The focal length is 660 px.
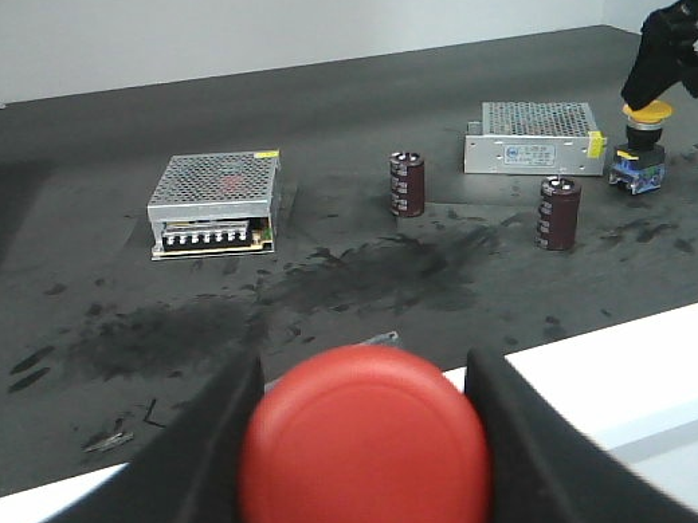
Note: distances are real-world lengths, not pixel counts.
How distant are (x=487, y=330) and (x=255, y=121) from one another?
47.3 centimetres

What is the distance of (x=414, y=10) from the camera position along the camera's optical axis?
102.4 cm

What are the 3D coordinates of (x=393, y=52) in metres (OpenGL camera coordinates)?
(0.072, 0.334, -1.047)

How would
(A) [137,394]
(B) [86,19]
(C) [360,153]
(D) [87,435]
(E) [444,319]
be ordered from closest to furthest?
(D) [87,435] → (A) [137,394] → (E) [444,319] → (C) [360,153] → (B) [86,19]

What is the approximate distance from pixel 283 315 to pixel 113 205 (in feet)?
0.83

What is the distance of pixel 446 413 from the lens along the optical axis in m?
0.09

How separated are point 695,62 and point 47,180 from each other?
0.60 m

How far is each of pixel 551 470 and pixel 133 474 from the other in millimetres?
49

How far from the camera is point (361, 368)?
98 millimetres

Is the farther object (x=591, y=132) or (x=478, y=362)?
(x=591, y=132)

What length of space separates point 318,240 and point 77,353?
19.9cm

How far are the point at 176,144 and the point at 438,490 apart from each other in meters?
0.71

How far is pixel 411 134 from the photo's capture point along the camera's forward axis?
737mm

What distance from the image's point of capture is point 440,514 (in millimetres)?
90

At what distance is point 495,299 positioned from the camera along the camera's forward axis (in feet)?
1.51

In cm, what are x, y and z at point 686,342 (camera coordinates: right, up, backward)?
(19.3, -4.6, -38.1)

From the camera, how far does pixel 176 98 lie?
0.89 metres

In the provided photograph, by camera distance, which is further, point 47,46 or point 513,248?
point 47,46

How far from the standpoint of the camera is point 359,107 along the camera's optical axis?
824 mm

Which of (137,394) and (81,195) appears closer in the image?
(137,394)

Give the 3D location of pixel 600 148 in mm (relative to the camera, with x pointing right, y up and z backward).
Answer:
(231, 104, -601)

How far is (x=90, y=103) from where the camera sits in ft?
2.92

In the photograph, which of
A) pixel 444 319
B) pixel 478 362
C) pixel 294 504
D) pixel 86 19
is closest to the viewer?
pixel 294 504
